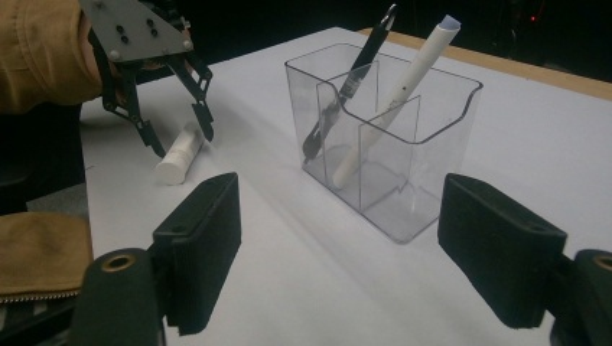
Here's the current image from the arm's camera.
- Which half of the picture (left or right) would you mask so that the thick white tube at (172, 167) stays visible?
- right
- Would pulling the thick white tube to the left bring it closer to the centre of the photo?
- no
